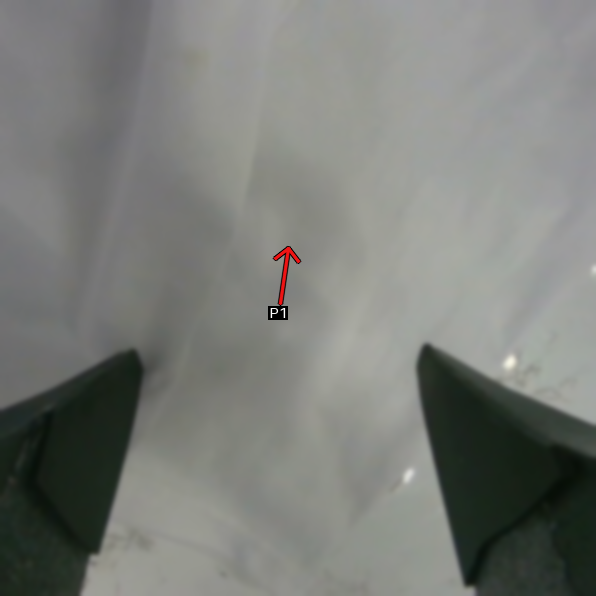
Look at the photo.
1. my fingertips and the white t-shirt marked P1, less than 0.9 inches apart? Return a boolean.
false
